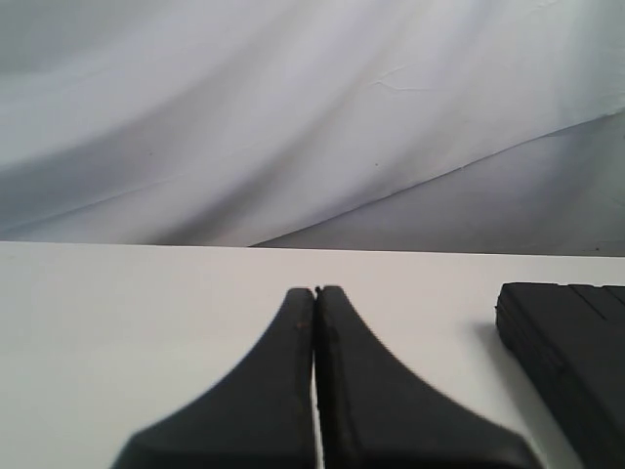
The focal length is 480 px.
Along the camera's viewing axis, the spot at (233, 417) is 0.062 meters out.
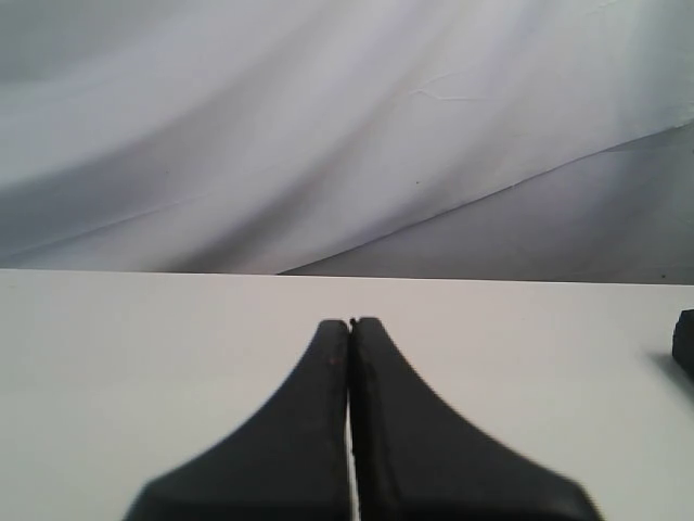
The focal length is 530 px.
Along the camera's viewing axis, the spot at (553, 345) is 0.574 meters out.
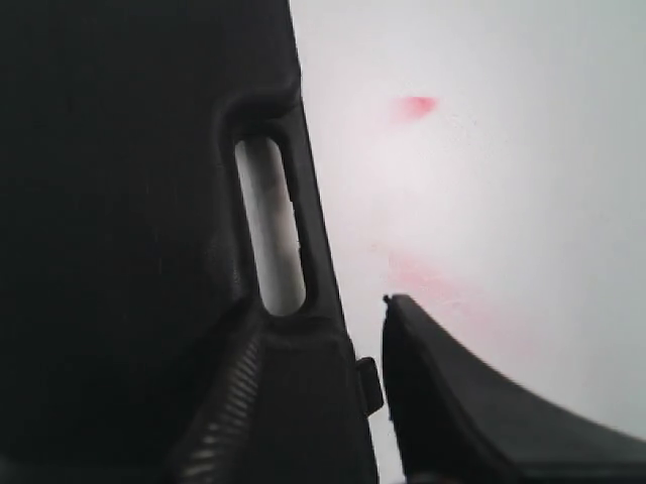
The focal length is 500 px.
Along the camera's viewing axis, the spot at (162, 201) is 0.207 meters out.
